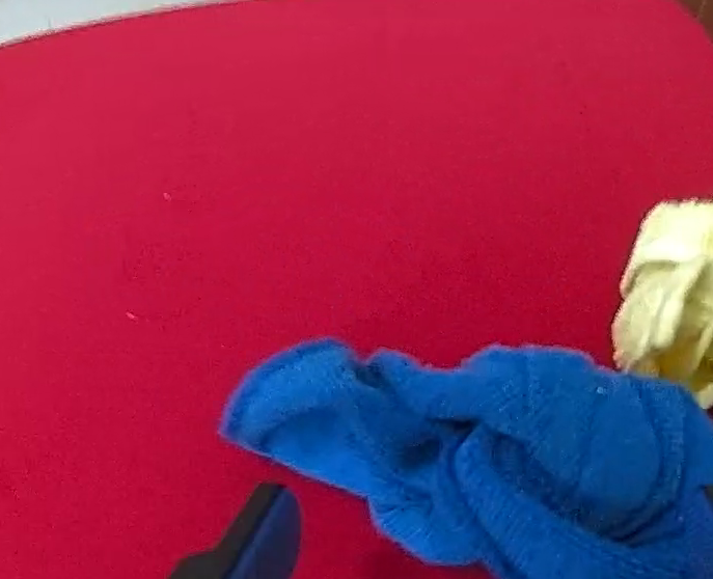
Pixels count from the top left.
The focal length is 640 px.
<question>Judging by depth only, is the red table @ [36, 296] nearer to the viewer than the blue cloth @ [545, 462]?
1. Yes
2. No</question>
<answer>2</answer>
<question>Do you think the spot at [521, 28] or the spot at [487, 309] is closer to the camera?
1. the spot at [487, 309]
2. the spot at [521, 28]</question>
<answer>1</answer>
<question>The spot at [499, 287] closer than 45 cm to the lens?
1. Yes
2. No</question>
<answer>1</answer>
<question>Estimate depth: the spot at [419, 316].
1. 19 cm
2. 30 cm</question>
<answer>1</answer>
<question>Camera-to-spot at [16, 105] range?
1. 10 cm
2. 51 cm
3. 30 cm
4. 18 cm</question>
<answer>3</answer>
